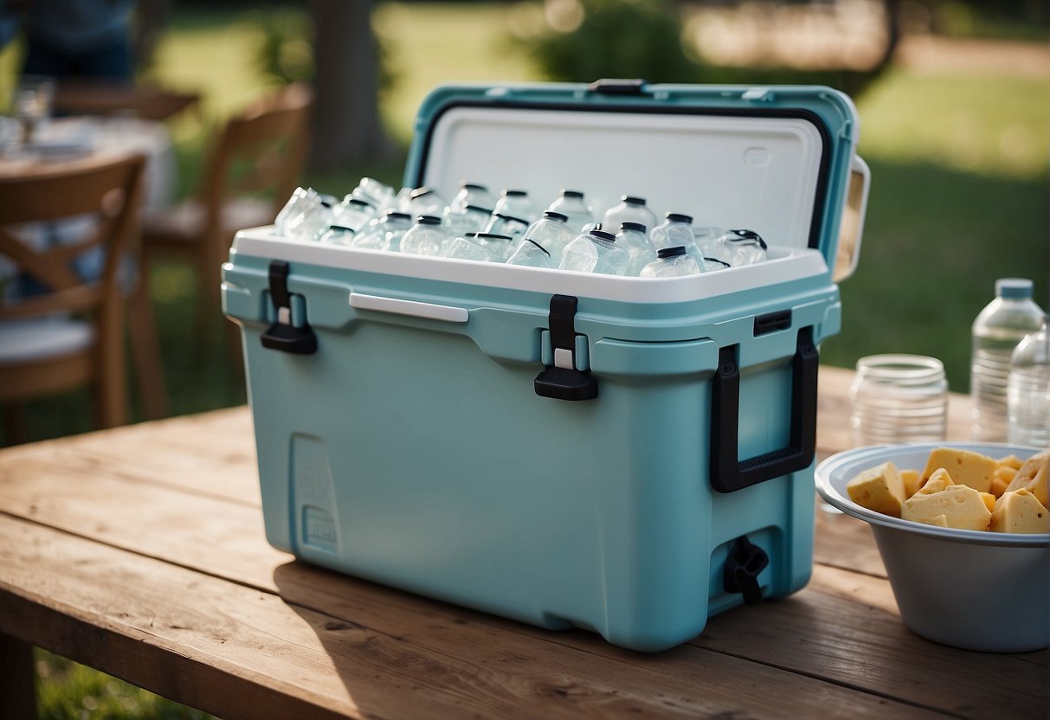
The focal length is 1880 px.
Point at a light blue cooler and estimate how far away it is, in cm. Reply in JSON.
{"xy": [563, 369], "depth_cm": 172.0}
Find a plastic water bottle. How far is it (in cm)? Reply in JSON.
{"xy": [997, 353], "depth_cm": 238.7}
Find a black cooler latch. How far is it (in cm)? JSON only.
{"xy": [563, 356], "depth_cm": 171.5}
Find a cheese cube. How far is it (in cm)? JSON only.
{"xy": [950, 507], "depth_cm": 172.0}
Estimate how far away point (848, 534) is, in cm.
211.7
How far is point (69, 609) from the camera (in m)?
1.911
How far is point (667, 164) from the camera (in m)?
2.104
